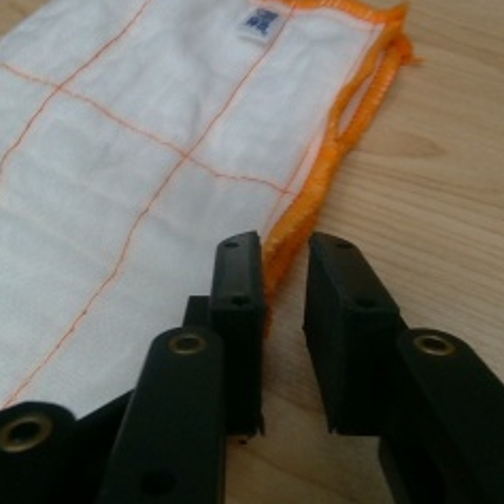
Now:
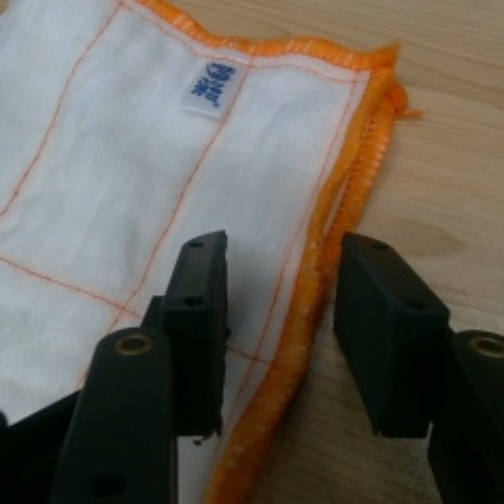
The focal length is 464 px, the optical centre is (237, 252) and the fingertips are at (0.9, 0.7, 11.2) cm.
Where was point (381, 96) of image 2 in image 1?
[391, 41]
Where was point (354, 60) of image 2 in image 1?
[372, 15]
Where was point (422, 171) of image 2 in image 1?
[419, 100]
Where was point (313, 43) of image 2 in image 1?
[342, 1]
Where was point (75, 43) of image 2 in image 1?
out of view
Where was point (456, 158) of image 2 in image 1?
[446, 94]
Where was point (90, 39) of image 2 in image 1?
out of view
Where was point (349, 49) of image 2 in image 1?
[370, 7]
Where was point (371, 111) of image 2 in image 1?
[382, 52]
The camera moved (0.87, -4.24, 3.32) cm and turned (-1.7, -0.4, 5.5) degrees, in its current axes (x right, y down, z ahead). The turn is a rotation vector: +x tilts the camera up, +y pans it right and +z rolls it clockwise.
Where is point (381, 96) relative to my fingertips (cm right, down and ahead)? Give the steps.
Match in image 1: (391, 41)
Lens distortion: small
With the camera's turn undone = (391, 41) rotated by (1.7, 0.4, -5.5) degrees = (375, 9)
Disparity in y = 9 - 96 = -87 px
Pixels from centre = 9 - 252 = -243 px
Depth = (focal length · move down - pixels from centre · move ahead) / disparity = (464 · (-4.24) - (-243) · 3.32) / (-87) = (-1967.36 - (-806.76)) / (-87) = -1160.6 / (-87) = 13.3 cm
Right of the camera = (x - centre x) · depth / focal length = (381 - 237) · 13.3 / 464 = 4.1 cm
Down from the camera = (y - centre y) · depth / focal length = (96 - 252) · 13.3 / 464 = -4.5 cm
From the fingertips = (right, down, depth) - fingertips = (4.1, -4.5, 13.3) - (0.9, 0.7, 11.2) = (3.2, -5.2, 2.1) cm
If I closed now, would that point be between the fingertips? no
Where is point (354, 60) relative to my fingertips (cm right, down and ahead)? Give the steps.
Match in image 1: (372, 15)
Lens distortion: small
With the camera's turn undone = (372, 15) rotated by (1.7, 0.4, -5.5) degrees = (353, -15)
Disparity in y = -15 - 60 = -75 px
Pixels from centre = -15 - 252 = -267 px
Depth = (focal length · move down - pixels from centre · move ahead) / disparity = (464 · (-4.24) - (-267) · 3.32) / (-75) = (-1967.36 - (-886.44)) / (-75) = -1080.92 / (-75) = 14.4 cm
Right of the camera = (x - centre x) · depth / focal length = (354 - 237) · 14.4 / 464 = 3.6 cm
Down from the camera = (y - centre y) · depth / focal length = (60 - 252) · 14.4 / 464 = -6.0 cm
From the fingertips = (right, down, depth) - fingertips = (3.6, -6.0, 14.4) - (0.9, 0.7, 11.2) = (2.7, -6.7, 3.2) cm
If I closed now, would that point be between the fingertips? no
